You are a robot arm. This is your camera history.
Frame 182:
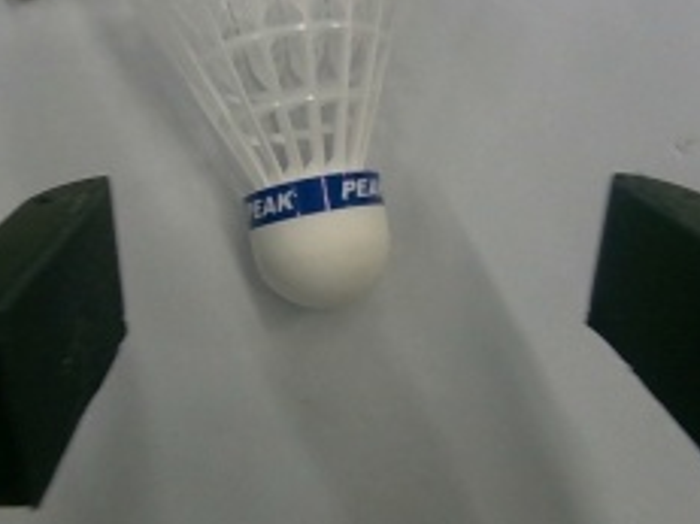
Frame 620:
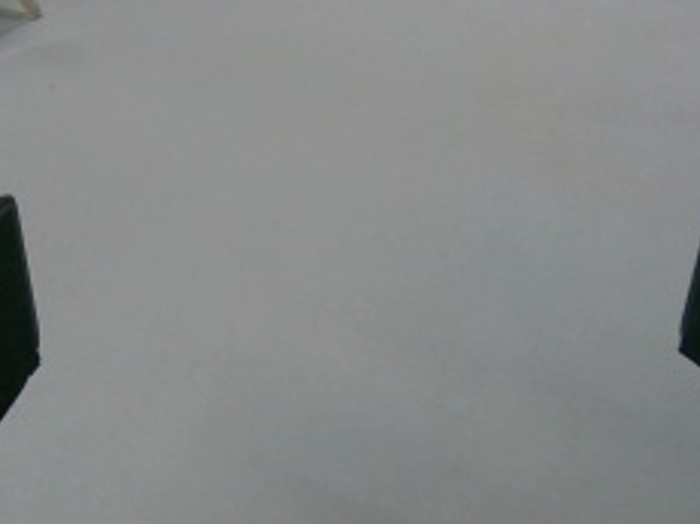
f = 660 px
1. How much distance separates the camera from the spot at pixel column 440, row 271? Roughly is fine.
Roughly 21 centimeters.
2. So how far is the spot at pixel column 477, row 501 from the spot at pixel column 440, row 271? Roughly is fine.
Estimated: 8 centimeters.
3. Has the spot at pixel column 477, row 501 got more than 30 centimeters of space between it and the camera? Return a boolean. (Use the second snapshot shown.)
false
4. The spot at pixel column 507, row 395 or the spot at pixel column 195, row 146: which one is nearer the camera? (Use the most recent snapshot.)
Looks like the spot at pixel column 507, row 395.
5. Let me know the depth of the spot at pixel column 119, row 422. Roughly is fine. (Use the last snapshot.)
Around 18 centimeters.
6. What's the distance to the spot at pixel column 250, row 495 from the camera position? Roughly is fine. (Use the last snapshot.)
About 16 centimeters from the camera.
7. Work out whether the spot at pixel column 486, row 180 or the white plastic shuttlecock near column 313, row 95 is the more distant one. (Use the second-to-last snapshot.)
The spot at pixel column 486, row 180, I'd say.
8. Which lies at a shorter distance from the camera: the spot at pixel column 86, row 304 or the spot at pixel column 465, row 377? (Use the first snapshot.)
That's the spot at pixel column 86, row 304.
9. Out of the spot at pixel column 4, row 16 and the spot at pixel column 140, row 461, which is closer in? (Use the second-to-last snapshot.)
Looks like the spot at pixel column 140, row 461.
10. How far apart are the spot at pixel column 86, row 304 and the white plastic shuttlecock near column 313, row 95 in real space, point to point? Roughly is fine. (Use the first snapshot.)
Roughly 6 centimeters in a straight line.
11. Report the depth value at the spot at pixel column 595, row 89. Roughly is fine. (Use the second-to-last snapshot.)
It's 15 centimeters away.
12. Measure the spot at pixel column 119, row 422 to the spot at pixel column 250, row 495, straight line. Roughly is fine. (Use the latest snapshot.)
Around 5 centimeters, point to point.
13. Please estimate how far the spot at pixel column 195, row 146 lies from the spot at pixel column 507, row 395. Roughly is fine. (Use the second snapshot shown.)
Approximately 18 centimeters.
